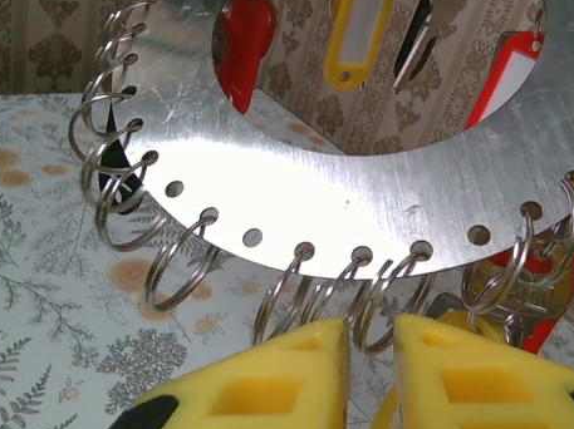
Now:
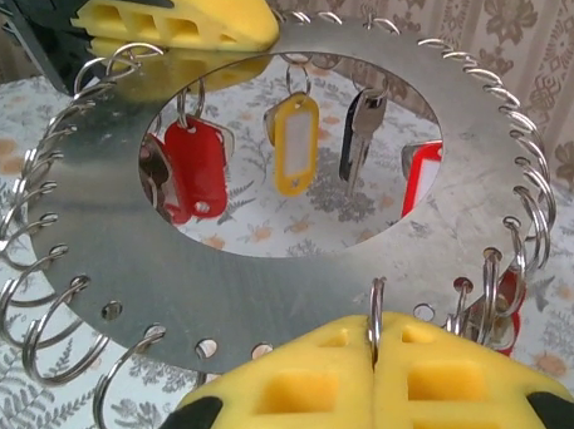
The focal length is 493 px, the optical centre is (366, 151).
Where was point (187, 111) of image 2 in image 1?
moved
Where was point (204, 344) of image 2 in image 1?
moved
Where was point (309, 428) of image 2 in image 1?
on the gripper
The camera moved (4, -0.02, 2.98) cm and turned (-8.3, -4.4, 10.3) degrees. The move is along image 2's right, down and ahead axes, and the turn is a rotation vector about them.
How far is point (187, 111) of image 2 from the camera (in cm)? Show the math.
In image 1: it moved, so can't triangulate
Depth ≈ 17.9 cm
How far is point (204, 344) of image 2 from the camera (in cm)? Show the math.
In image 1: it moved, so can't triangulate
Depth ≈ 10.4 cm
